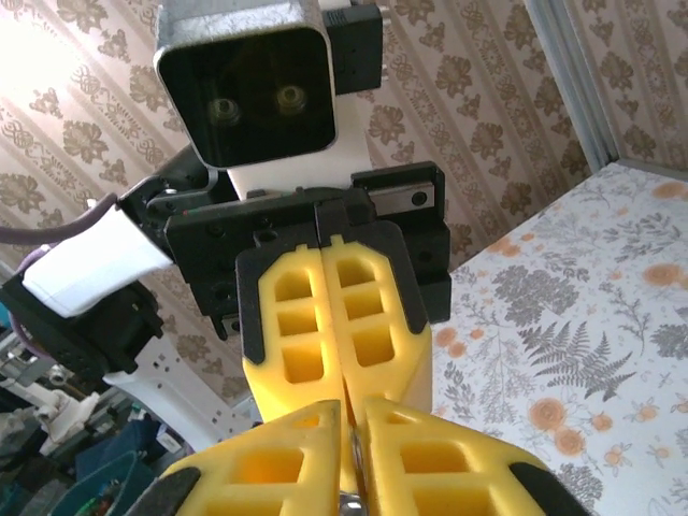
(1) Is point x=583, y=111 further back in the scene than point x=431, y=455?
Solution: yes
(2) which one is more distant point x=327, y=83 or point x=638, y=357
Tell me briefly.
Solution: Point x=638, y=357, I'd say.
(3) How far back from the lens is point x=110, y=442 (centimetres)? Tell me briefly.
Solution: 92.7 centimeters.
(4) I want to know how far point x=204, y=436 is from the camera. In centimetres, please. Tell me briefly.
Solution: Estimated at 50.2 centimeters.
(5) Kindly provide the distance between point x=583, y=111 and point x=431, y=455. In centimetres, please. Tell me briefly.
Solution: Approximately 86.9 centimeters.
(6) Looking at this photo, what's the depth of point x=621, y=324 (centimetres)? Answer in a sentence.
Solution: It's roughly 51.5 centimeters from the lens.
